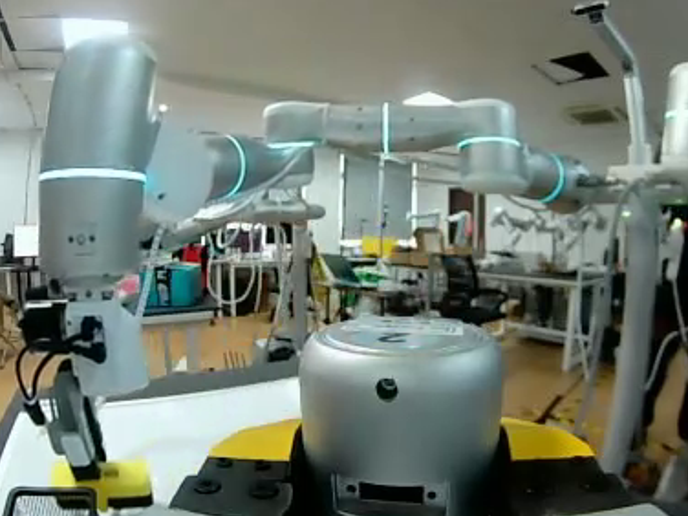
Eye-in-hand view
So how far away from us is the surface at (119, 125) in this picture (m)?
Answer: 0.25 m
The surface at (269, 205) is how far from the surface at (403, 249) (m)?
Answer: 2.96 m
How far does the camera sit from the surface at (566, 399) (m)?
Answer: 2.11 m
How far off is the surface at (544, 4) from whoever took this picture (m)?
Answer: 1.91 m
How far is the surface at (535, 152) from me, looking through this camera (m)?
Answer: 0.73 m
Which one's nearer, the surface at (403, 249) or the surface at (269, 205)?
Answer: the surface at (269, 205)
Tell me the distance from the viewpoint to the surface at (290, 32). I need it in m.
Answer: 2.69 m
